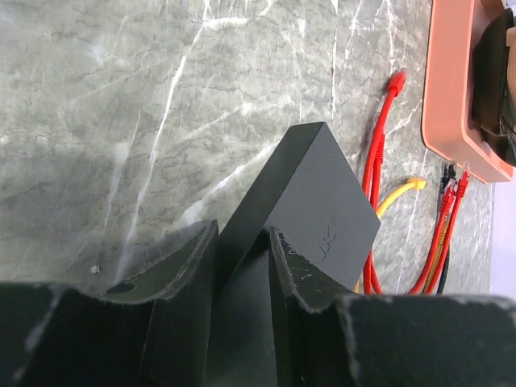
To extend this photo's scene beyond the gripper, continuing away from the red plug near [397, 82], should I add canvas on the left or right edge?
Left
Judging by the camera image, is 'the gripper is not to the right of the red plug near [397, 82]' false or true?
True
